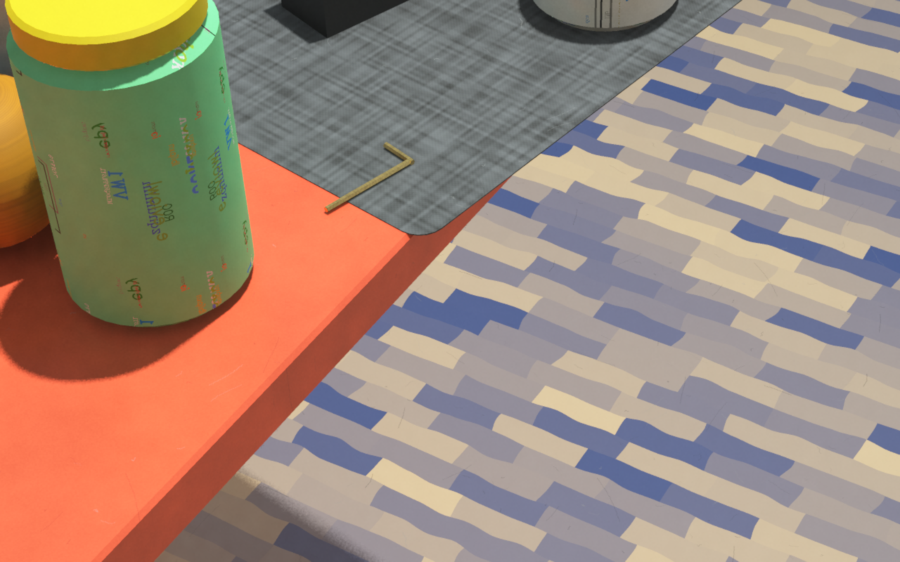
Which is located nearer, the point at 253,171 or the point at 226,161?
the point at 226,161

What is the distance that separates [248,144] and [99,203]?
151mm

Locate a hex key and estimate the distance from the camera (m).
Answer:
(376, 180), 0.788 m

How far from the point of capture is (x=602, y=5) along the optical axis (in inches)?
33.76

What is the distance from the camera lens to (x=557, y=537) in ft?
5.363

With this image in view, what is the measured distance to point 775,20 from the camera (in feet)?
7.433

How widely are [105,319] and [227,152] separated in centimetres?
8.9

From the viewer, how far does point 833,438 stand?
1.713m

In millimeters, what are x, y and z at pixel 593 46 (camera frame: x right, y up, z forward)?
(71, 116, 865)

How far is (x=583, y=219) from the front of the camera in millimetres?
1980

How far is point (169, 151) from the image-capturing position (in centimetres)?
66.5

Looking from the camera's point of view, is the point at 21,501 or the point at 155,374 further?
the point at 155,374

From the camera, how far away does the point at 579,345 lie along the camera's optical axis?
71.89 inches

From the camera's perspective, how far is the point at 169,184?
67.4 centimetres

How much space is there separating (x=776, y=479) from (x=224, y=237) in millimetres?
1069

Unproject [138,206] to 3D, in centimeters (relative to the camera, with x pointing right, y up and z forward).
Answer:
(-12.0, 2.9, 67.6)

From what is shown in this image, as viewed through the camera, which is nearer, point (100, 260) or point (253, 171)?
point (100, 260)

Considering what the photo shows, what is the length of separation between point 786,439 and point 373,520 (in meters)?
0.411
